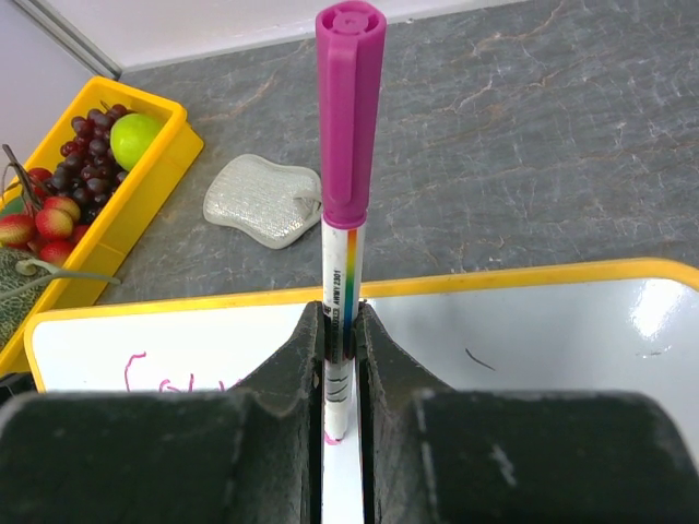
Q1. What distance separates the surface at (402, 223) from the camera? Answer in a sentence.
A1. The estimated depth of the surface at (402, 223) from the camera is 38.9 cm.

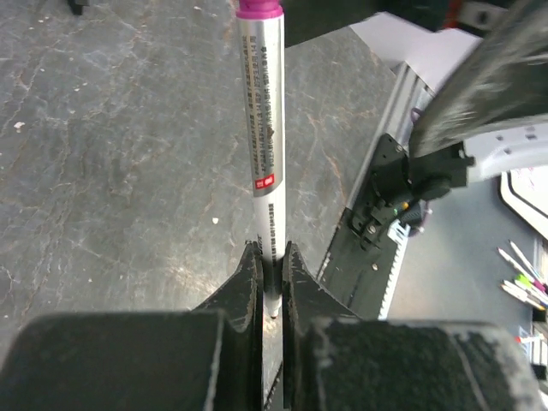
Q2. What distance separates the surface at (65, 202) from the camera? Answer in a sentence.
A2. The estimated depth of the surface at (65, 202) from the camera is 30.7 cm.

